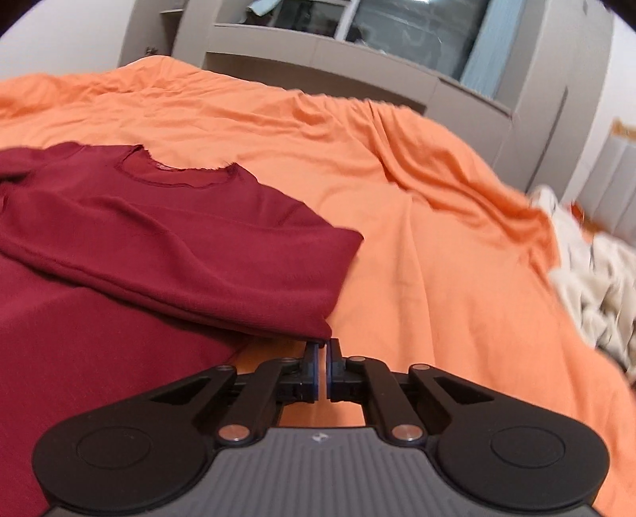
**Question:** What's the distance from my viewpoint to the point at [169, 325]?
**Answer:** 14.6 centimetres

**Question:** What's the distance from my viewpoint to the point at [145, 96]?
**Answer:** 74.9 centimetres

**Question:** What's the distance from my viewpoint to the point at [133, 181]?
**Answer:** 27.3 centimetres

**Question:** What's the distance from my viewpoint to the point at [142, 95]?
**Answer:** 74.1 centimetres

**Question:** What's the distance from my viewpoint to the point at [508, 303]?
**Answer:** 24.7 centimetres

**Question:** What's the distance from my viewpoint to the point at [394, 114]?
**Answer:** 64.0 centimetres

